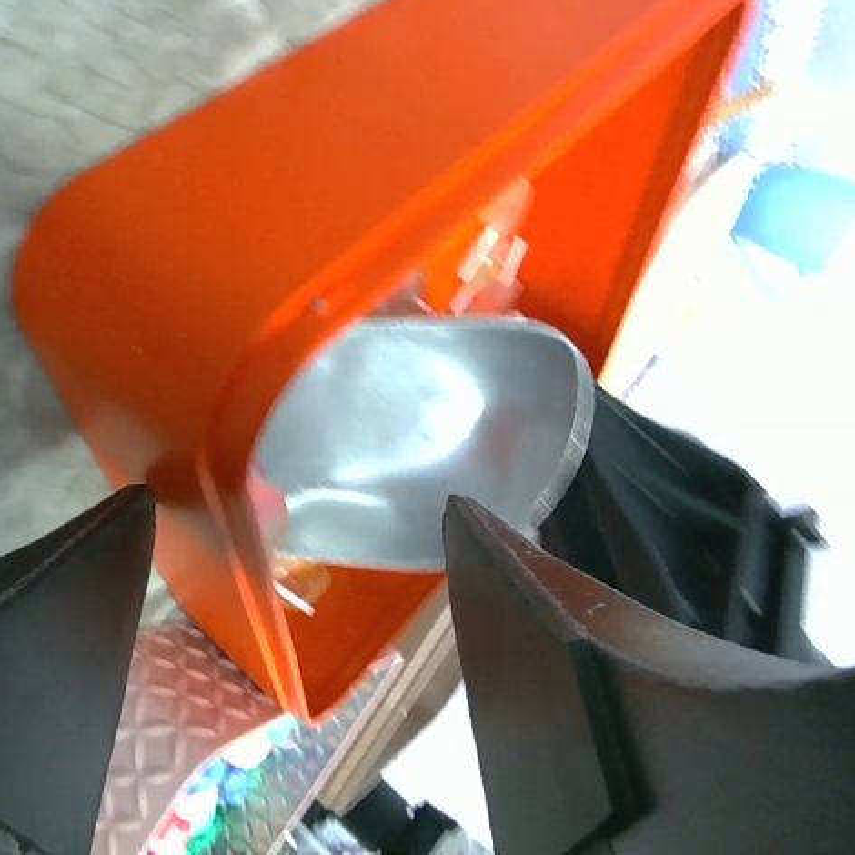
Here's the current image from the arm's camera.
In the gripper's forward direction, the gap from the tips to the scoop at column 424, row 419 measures 5 centimetres.
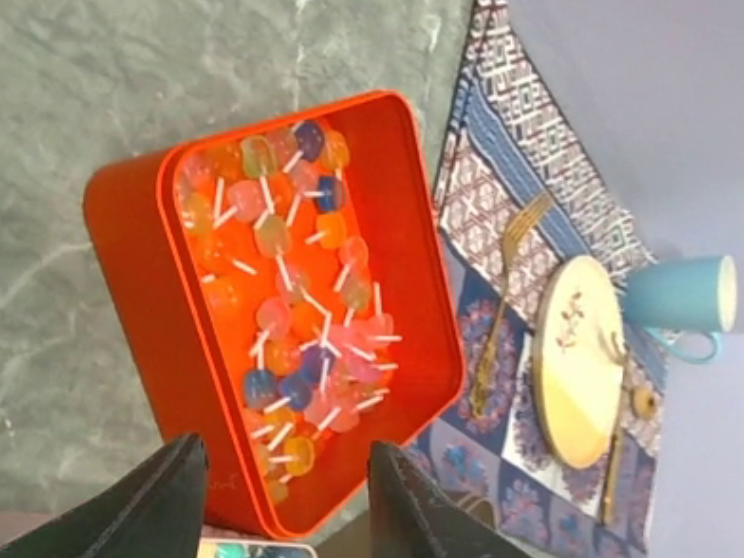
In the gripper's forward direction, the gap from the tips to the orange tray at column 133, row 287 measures 14 centimetres.
